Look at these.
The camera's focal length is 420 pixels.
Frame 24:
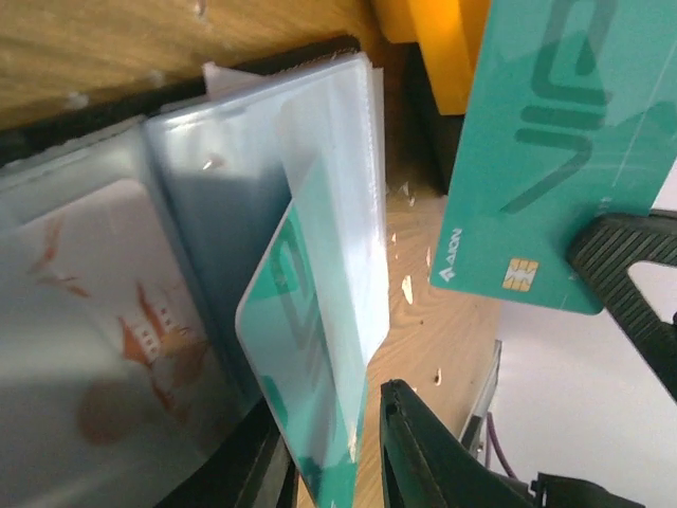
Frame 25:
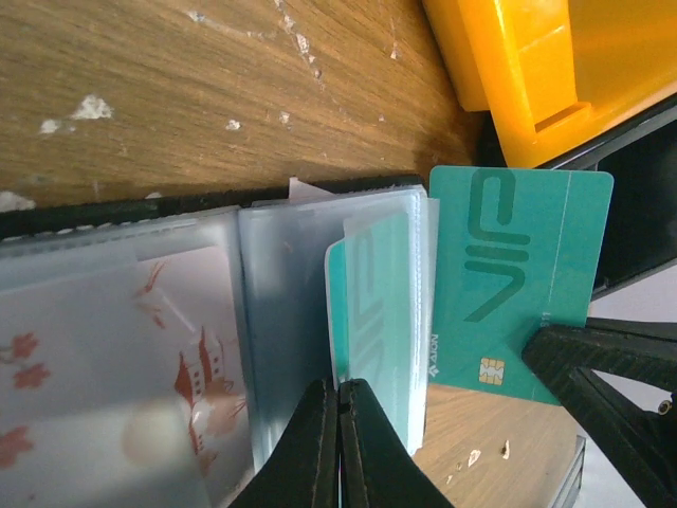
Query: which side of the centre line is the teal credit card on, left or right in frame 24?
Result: Right
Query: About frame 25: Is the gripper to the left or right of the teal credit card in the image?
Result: Left
